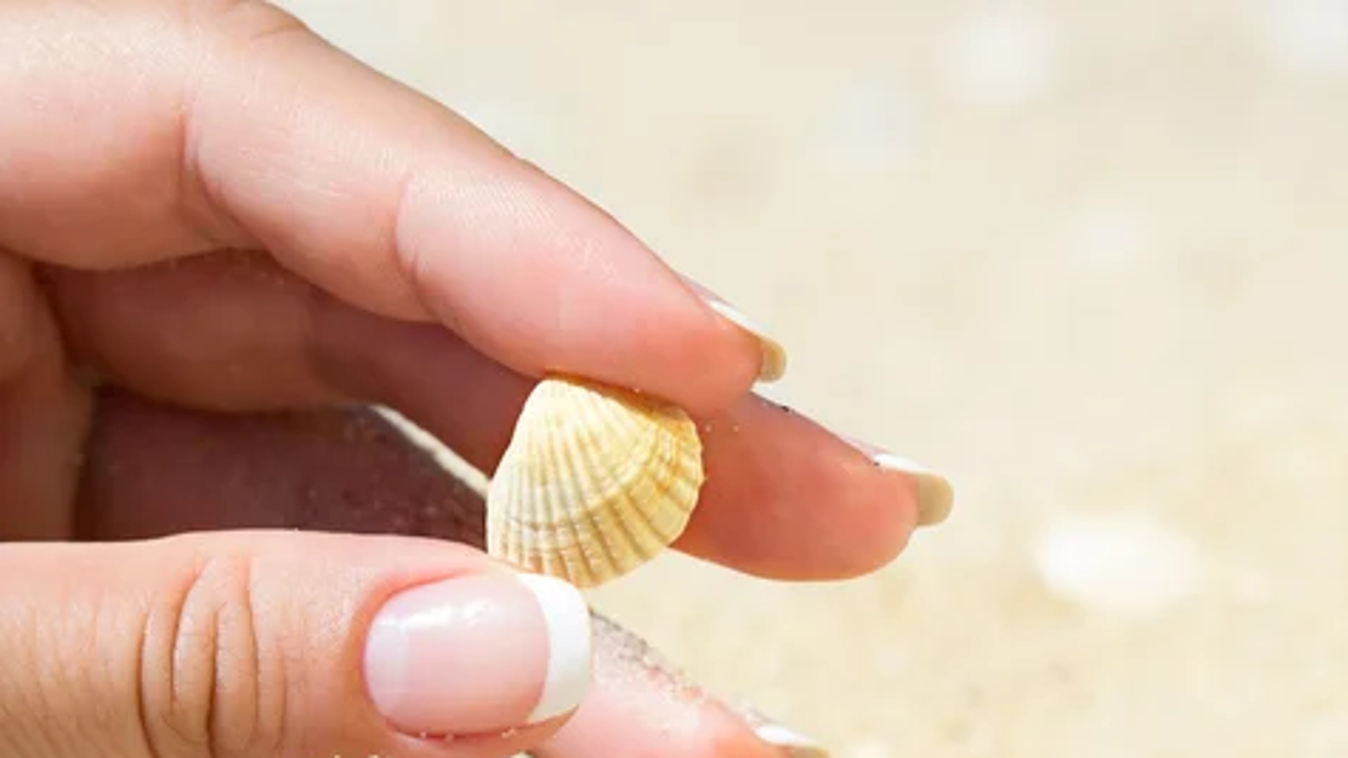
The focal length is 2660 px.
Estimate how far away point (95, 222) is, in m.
0.24
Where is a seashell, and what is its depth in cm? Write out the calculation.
Pixel: (594, 484)
Opposite edges: (489, 552), (691, 421)
Apparent span = √((691 − 489)² + (552 − 421)²) = 241 px
Physical span ≈ 2.0 cm
Distance = focal length × physical span / apparent span = 2660 × 2.0 / 241 = 22.1 cm
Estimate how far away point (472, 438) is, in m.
0.26
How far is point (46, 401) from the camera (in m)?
0.27
